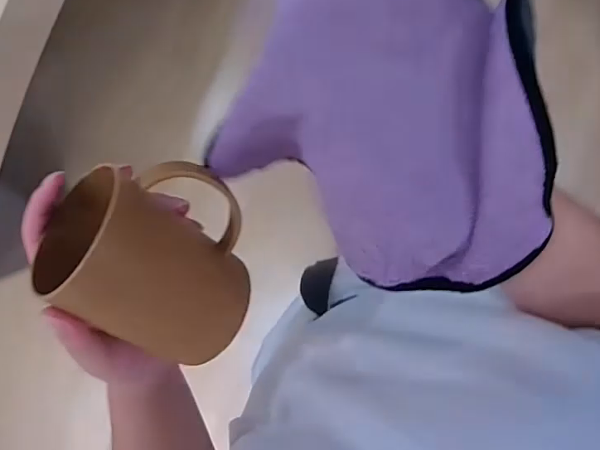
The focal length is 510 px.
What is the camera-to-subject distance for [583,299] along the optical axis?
0.315m

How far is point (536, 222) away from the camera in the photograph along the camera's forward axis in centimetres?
26.3

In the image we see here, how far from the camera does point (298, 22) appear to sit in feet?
0.662

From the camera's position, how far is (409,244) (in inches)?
10.12

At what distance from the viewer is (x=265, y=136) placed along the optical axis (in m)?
0.257

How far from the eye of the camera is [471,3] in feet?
0.794
